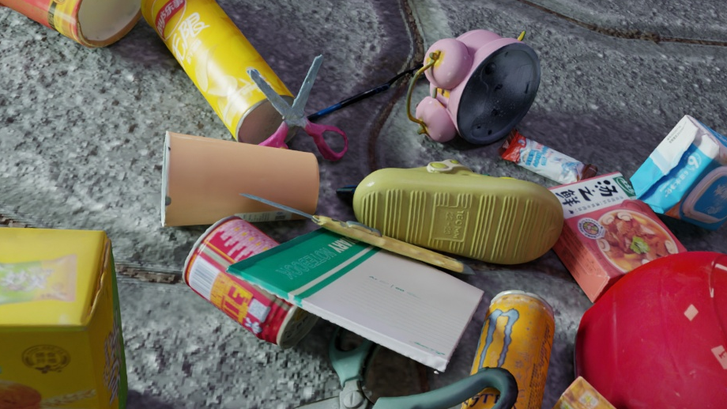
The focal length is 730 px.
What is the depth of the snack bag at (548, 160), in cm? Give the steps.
Edge pixels: (507, 136), (594, 176)
True size parallel to the image plane ≈ 10.2 cm
Size in pixels = √((594 − 507)² + (176 − 136)²) = 96 px
Distance = focal length × true size / size in pixels = 730 × 10.2 / 96 = 77.6 cm
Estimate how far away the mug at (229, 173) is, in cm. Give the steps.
Edge pixels: (161, 180), (319, 193)
True size parallel to the image plane ≈ 13.4 cm
Size in pixels = √((319 − 161)² + (193 − 180)²) = 159 px
Distance = focal length × true size / size in pixels = 730 × 13.4 / 159 = 61.5 cm
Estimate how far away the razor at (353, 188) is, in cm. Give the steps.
Edge pixels: (336, 190), (470, 170)
True size parallel to the image plane ≈ 13.1 cm
Size in pixels = √((470 − 336)² + (190 − 170)²) = 135 px
Distance = focal length × true size / size in pixels = 730 × 13.1 / 135 = 70.8 cm
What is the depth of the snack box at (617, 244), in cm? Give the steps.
Edge pixels: (551, 187), (607, 288)
True size parallel to the image plane ≈ 11.4 cm
Size in pixels = √((607 − 551)² + (288 − 187)²) = 115 px
Distance = focal length × true size / size in pixels = 730 × 11.4 / 115 = 72.4 cm
